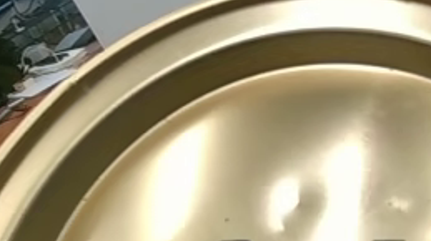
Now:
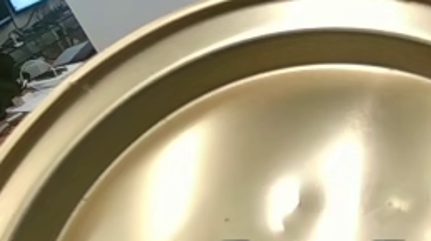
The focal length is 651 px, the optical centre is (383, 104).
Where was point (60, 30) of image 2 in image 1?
[61, 15]
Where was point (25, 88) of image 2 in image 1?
[27, 74]
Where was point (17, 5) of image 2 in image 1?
out of view
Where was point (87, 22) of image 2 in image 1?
[87, 11]
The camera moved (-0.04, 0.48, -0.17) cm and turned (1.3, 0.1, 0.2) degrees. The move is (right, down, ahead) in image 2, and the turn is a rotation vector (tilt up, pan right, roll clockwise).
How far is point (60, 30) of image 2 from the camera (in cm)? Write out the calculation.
Match in image 1: (61, 15)
Lens distortion: small
Without the rotation = (61, 15) rotated by (-1.3, -0.1, -0.2) degrees = (60, 31)
Parallax in y = 31 - 30 = 1 px, too small to triangulate
Depth ≈ 364.1 cm
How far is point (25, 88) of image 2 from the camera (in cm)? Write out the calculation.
Match in image 1: (27, 74)
Lens distortion: small
Without the rotation = (27, 74) rotated by (-1.3, -0.1, -0.2) degrees = (26, 90)
Parallax in y = 90 - 88 = 2 px, too small to triangulate
Depth ≈ 278.9 cm
